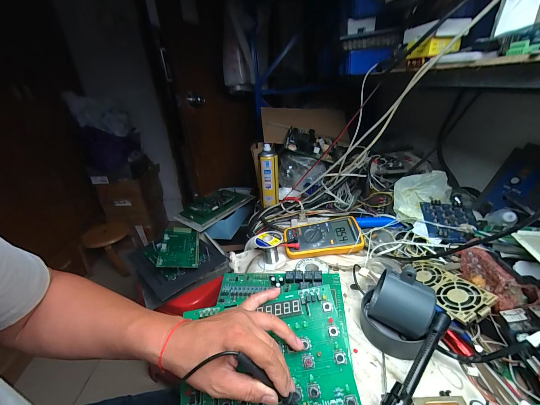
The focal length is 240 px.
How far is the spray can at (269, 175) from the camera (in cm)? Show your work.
Opposite edges: (266, 142), (268, 207)
True span ≈ 21.4 cm
Span in pixels = √((268 - 266)² + (207 - 142)²) = 65 px
Distance = focal length × true span / span in pixels = 240 × 21.4 / 65 = 79.0 cm
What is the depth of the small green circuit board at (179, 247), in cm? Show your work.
Opposite edges: (158, 247), (199, 247)
True span ≈ 13.5 cm
Span in pixels = 199 - 158 = 41 px
Distance = focal length × true span / span in pixels = 240 × 13.5 / 41 = 79.0 cm
